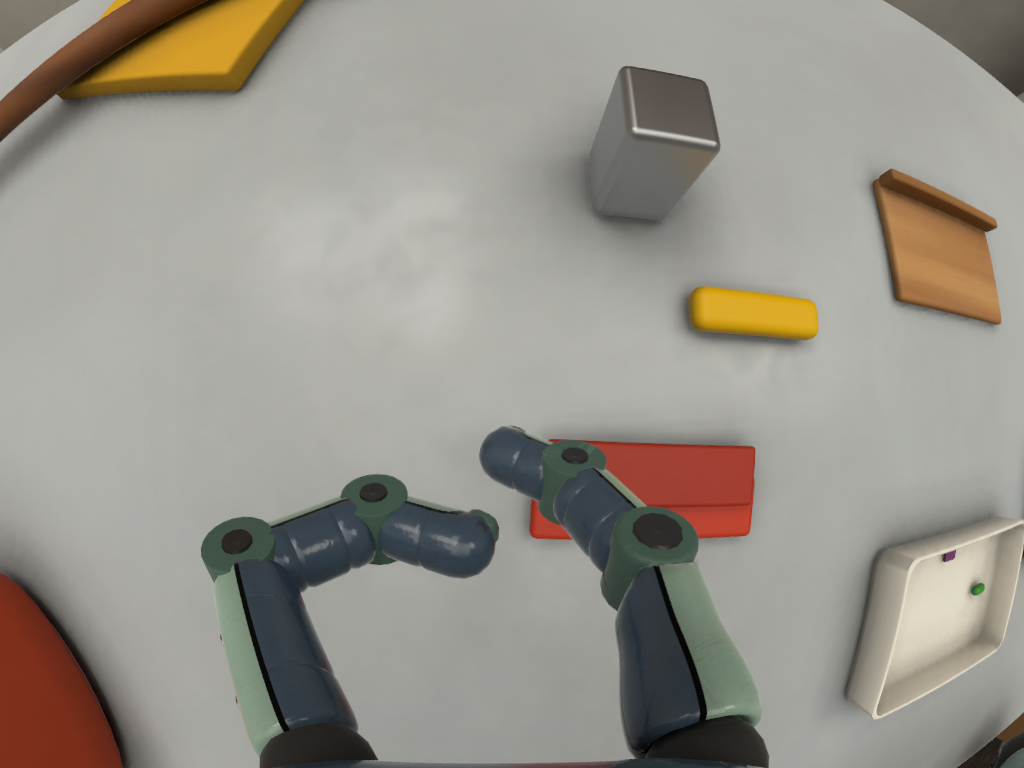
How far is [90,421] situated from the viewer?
0.177m

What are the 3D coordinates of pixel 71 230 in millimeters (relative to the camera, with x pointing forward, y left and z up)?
(186, 280, 98)

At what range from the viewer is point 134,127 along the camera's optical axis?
19.4 cm

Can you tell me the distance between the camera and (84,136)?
19.2cm

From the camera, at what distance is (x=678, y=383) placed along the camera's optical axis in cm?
19.1

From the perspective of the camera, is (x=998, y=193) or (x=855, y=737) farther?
(x=998, y=193)

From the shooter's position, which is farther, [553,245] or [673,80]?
[553,245]

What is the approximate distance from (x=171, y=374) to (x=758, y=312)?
0.275 meters

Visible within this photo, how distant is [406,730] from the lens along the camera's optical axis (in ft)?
0.564

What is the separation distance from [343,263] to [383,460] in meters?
0.088

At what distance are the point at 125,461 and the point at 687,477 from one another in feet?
0.887

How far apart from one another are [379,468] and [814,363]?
210 millimetres

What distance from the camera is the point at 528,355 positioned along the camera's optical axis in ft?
0.623

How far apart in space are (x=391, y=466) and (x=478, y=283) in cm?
8.5

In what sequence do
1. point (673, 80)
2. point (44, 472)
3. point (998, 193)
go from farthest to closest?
1. point (998, 193)
2. point (44, 472)
3. point (673, 80)

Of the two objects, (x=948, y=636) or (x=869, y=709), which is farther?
(x=948, y=636)

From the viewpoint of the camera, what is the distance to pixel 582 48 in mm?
207

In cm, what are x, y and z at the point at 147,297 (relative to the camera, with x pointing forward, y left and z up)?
(18.5, 19.0, 4.5)

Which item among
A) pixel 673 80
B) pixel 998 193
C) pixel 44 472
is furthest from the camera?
pixel 998 193

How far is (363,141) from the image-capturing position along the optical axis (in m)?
0.196

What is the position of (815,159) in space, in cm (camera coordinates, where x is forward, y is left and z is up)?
(20.8, -17.8, 13.2)

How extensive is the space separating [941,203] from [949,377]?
0.378 feet

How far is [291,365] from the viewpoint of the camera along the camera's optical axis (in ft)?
0.608
